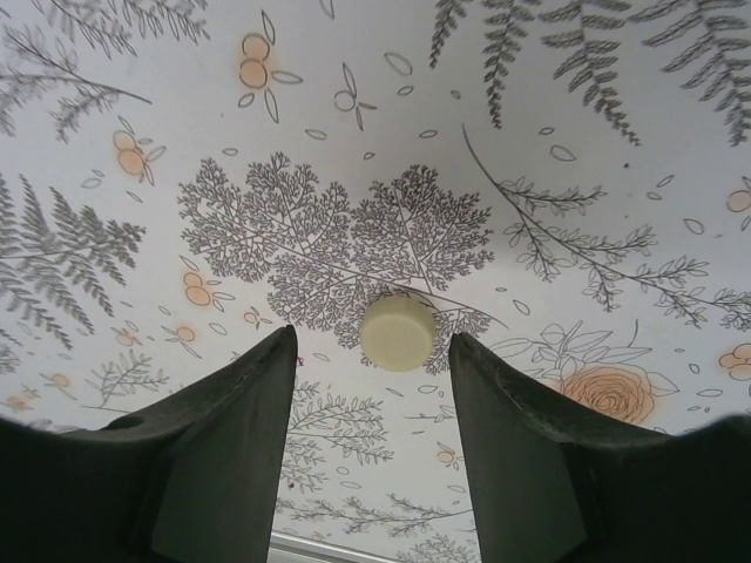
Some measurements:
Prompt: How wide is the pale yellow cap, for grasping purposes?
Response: 0.029m.

